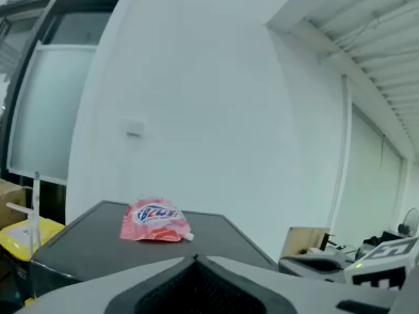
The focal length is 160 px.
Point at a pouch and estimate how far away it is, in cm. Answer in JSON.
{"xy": [156, 219], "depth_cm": 48.7}
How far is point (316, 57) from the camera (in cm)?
112.1
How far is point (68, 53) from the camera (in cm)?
103.5
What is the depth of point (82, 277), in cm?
23.4
